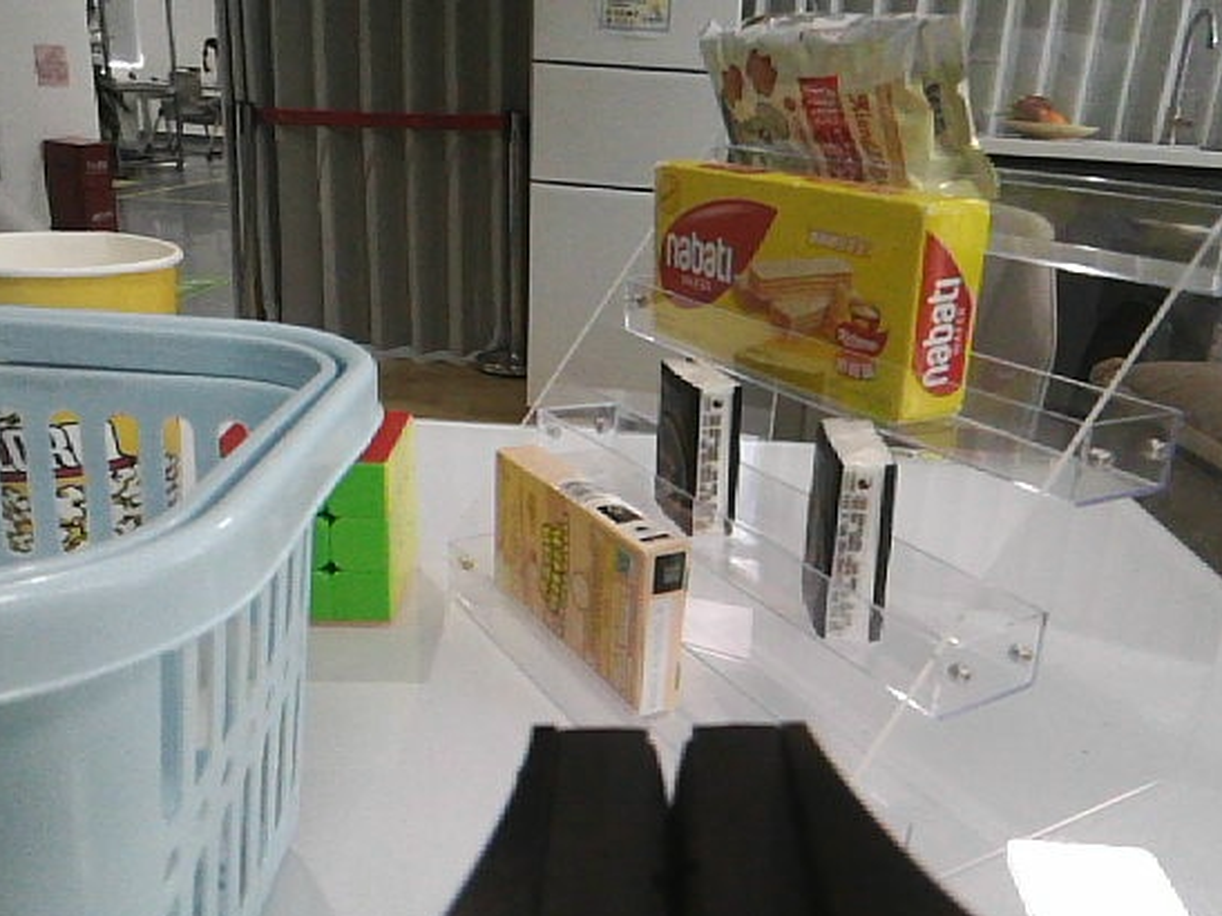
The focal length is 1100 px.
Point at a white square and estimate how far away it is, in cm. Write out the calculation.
Pixel: (1104, 903)
Opposite edges: (1019, 897), (1188, 912)
Apparent span = sqrt((1188 - 1019)^2 + (912 - 897)^2) = 170 px
Actual span: about 6.2 cm
Distance = focal length * actual span / apparent span = 1100 * 6.2 / 170 = 40.1 cm
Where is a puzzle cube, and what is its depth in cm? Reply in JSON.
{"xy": [363, 517], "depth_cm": 55.3}
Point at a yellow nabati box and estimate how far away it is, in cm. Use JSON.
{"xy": [825, 280], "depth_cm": 48.1}
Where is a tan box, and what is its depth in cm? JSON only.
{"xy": [588, 568], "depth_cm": 51.6}
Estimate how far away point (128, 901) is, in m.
0.247
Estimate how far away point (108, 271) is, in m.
0.521
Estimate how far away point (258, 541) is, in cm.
23.2
